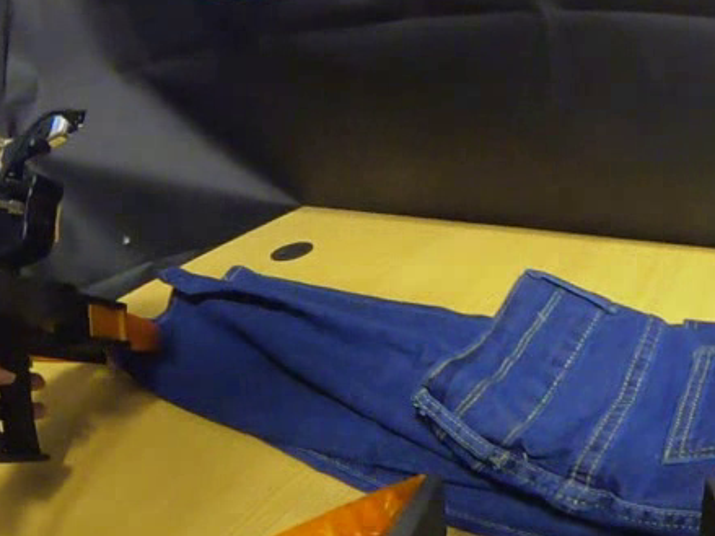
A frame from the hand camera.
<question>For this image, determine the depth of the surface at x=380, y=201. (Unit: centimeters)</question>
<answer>62.0 cm.</answer>
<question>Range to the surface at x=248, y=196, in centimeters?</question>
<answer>77.9 cm.</answer>
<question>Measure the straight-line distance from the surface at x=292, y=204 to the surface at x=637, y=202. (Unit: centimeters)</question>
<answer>47.9 cm.</answer>
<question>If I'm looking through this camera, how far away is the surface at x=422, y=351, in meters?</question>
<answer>0.339 m.</answer>
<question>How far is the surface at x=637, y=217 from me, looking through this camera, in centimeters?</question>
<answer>42.0 cm.</answer>
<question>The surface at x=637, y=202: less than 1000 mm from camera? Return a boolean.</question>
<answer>True</answer>
